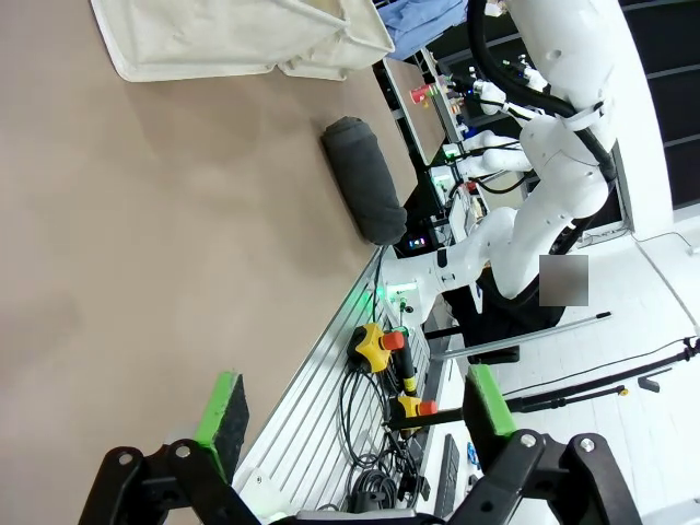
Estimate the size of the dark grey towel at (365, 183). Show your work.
Real span ≈ 20.9 cm
Edges: (340, 119), (390, 243)
Apparent span = √((390 - 340)² + (243 - 119)²) = 134 px
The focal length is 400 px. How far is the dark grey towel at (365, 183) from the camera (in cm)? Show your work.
Depth = focal length · real span / apparent span = 400 · 20.9 / 134 = 62.4 cm
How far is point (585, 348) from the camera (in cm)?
262.0
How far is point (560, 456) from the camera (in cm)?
9.7
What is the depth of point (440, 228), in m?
2.117
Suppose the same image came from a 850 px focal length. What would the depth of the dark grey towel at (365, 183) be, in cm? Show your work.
Depth = focal length · real span / apparent span = 850 · 20.9 / 134 = 132.6 cm
